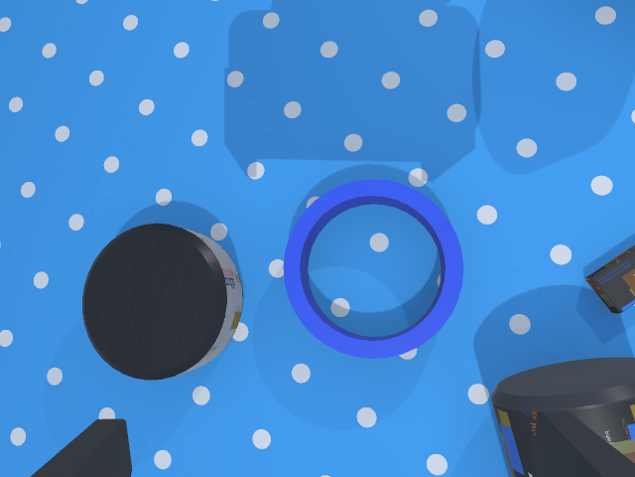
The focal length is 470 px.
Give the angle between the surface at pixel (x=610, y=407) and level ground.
3 degrees
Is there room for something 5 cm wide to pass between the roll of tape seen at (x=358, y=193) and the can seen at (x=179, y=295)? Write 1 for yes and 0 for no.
0
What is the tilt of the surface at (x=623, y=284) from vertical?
90 degrees
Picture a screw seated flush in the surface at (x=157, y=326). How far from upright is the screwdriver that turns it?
0 degrees
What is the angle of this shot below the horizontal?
78 degrees
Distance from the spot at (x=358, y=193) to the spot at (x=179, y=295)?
11 cm
